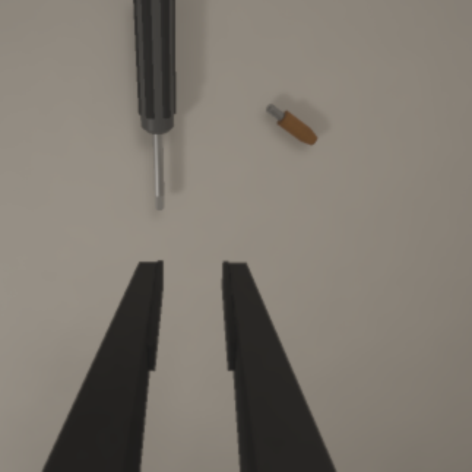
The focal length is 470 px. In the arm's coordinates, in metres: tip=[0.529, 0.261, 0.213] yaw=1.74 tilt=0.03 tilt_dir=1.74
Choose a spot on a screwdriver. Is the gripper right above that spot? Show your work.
Screwdriver: pixel (155, 67)
Spot straight below the gripper: (187, 114)
Gap right in the picture ≈ -0.016 m
Gap up in the picture ≈ 0.030 m
Picture right, in the arm's axes = (cos(yaw), sin(yaw)) = (cos(1.74), sin(1.74)) = (-0.168, 0.986)
Picture up, in the arm's axes = (-sin(yaw), cos(yaw)) = (-0.986, -0.168)
Move = gap right * picture right + gap up * picture up = -0.016 * (-0.168, 0.986) + 0.030 * (-0.986, -0.168) = (-0.027, -0.021) m
New position = tip + move = (0.529, 0.261) + (-0.027, -0.021) = (0.502, 0.240) m
Length of the move = sqrt((-0.027)^2 + (-0.021)^2) = 0.034 m
Lined up (within 0.02 m)? 0.034 >= 0.02, so no
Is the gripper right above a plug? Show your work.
Plug: pixel (292, 124)
Spot straight below the gripper: (187, 114)
Gap right in the picture ≈ 0.060 m
Gap up in the picture ≈ -0.002 m
Picture right, in the arm's axes = (cos(yaw), sin(yaw)) = (cos(1.74), sin(1.74)) = (-0.168, 0.986)
Picture up, in the arm's axes = (-sin(yaw), cos(yaw)) = (-0.986, -0.168)
Move = gap right * picture right + gap up * picture up = 0.060 * (-0.168, 0.986) + (-0.002) * (-0.986, -0.168) = (-0.008, 0.059) m
New position = tip + move = (0.529, 0.261) + (-0.008, 0.059) = (0.521, 0.320) m
Length of the move = sqrt((-0.008)^2 + 0.059^2) = 0.060 m
Lined up (within 0.02 m)? 0.060 >= 0.02, so no
